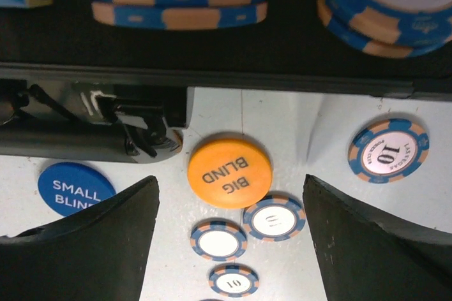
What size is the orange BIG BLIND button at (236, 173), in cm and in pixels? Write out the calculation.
Physical size ≈ 4.8 cm
Opposite edges: (188, 173), (272, 173)
Size in pixels = 272 − 188 = 84 px
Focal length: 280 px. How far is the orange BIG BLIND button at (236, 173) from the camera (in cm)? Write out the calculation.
Distance = focal length × physical size ÷ size in pixels = 280 × 4.8 ÷ 84 = 16.0 cm
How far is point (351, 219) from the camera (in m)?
0.09
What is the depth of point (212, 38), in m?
0.07
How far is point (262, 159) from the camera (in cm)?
15.0
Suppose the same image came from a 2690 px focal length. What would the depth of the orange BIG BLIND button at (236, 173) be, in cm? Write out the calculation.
Distance = focal length × physical size ÷ size in pixels = 2690 × 4.8 ÷ 84 = 153.7 cm
